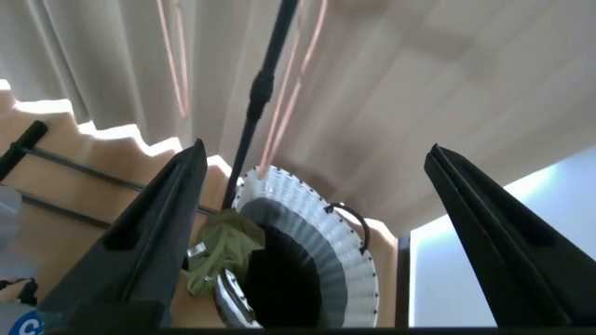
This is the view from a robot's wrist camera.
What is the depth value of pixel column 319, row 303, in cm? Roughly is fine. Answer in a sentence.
It's roughly 93 cm from the lens.
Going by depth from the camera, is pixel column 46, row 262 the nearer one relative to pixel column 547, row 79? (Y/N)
N
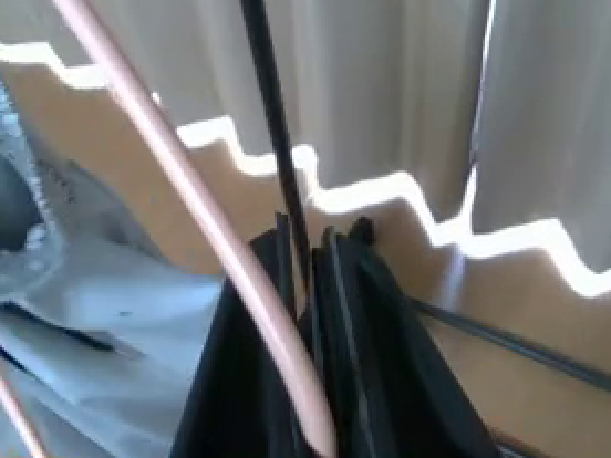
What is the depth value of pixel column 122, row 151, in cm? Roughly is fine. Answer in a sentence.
It's roughly 141 cm from the lens.
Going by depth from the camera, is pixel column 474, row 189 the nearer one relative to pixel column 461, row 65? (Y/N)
N
